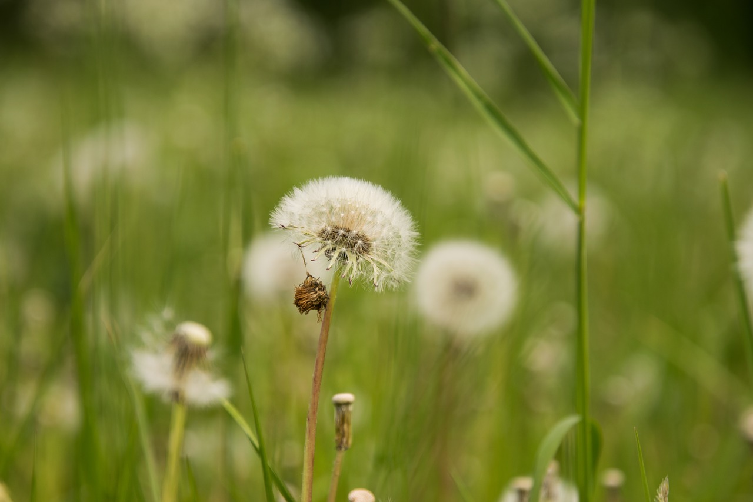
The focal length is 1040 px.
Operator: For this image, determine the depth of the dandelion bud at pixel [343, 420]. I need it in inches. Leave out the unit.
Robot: 11.1
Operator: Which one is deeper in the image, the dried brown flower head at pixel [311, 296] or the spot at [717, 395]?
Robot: spot at [717, 395]
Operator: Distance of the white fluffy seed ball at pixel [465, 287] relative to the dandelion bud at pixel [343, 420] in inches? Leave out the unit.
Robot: 9.5
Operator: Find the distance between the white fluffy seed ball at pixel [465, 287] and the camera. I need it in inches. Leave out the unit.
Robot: 20.3
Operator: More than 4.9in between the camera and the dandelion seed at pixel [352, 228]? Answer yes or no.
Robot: Yes
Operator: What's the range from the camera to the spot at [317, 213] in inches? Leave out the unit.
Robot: 11.5
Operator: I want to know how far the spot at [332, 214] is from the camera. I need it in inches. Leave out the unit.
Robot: 11.4
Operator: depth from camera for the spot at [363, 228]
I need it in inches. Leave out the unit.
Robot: 11.3
